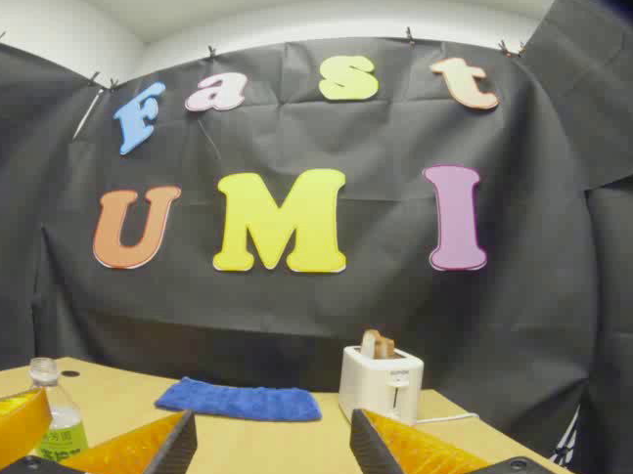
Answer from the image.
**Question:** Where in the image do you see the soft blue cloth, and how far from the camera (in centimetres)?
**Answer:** column 239, row 402, 57.4 cm

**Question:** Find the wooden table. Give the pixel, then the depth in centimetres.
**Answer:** column 296, row 464, 34.8 cm

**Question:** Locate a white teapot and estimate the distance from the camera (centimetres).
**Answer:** no white teapot in view

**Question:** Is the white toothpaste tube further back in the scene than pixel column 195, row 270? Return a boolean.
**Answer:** not found

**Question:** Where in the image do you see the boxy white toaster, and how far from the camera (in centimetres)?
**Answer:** column 381, row 382, 48.2 cm

